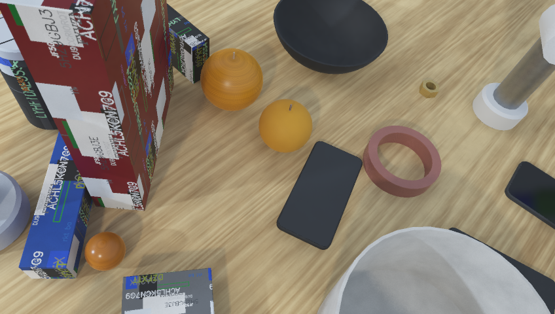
Question: Which has the larger depth value, the phone at column 320, row 195 or the bowl at column 330, row 33?
Answer: The bowl, it's more distant.

Question: What depth does the camera see the ball at column 105, row 251 at?
Answer: Looks like 41.7 cm.

Question: Kindly provide the distance between the phone at column 320, row 195 and the ball at column 105, row 251.
Answer: Somewhere around 25.3 cm.

Question: Is the box at column 58, row 220 less than 90 cm away from where the picture was taken? Return a boolean.
Answer: True

Question: Depth reading at the point at column 309, row 95?
Answer: Somewhere near 62.3 cm.

Question: Where along the depth axis is the point at column 345, row 12, counting from the camera?
Answer: The camera is 69.4 cm from the point at column 345, row 12.

Question: Check whether the distance from the camera to the point at column 67, row 178 is below 20 cm. Return a boolean.
Answer: False

